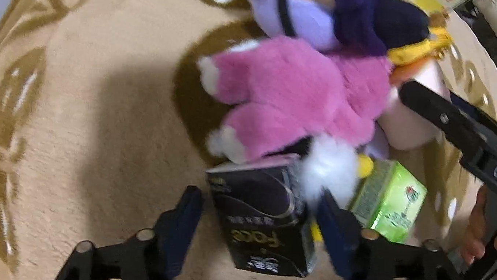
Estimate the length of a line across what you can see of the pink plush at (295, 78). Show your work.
Real size ≈ 5.1 cm
Opposite edges: (290, 38), (304, 136)
Apparent size = √((304 − 290)² + (136 − 38)²) = 99 px
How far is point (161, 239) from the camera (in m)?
0.072
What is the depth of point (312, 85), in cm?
10.7
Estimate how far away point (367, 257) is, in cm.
6.3
